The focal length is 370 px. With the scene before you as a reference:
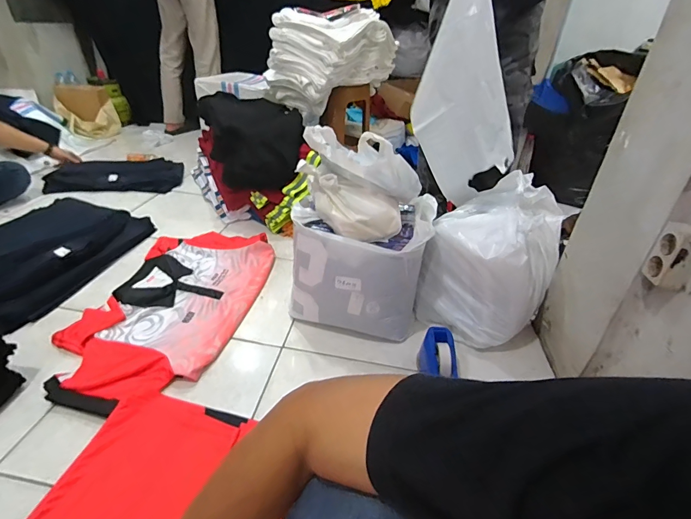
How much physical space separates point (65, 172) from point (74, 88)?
35.03 inches

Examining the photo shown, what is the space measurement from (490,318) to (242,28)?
6.772 ft

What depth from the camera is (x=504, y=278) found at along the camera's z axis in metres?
0.862

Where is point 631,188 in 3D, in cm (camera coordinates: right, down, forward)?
(57.4, -14.2, 74.4)

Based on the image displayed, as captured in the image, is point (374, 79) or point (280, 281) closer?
point (280, 281)

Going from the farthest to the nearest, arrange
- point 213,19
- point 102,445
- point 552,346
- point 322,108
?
point 213,19 → point 322,108 → point 552,346 → point 102,445

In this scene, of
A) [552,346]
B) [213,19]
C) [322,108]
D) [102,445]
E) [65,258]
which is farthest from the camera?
[213,19]

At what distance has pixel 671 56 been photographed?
68.0cm

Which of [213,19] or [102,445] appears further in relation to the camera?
[213,19]

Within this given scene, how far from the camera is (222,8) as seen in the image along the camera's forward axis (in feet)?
6.578

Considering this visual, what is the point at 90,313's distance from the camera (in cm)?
92.7

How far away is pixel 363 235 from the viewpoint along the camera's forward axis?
2.871 ft

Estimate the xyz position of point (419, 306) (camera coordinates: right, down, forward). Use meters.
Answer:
(0.206, 0.129, 1.027)

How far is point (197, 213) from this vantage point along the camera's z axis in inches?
57.66

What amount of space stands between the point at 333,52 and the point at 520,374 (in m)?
1.309

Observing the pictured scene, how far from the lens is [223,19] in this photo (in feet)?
6.676

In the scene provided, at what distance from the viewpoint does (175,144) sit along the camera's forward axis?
2.131 meters

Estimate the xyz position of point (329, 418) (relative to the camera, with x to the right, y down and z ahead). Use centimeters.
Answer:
(-1.2, 11.6, 26.9)

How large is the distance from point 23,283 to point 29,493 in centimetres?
58.2

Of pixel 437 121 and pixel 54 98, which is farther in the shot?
pixel 54 98

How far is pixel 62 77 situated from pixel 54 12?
1.078ft

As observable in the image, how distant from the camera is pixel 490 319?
940 mm

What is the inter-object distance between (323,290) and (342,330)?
0.141 m
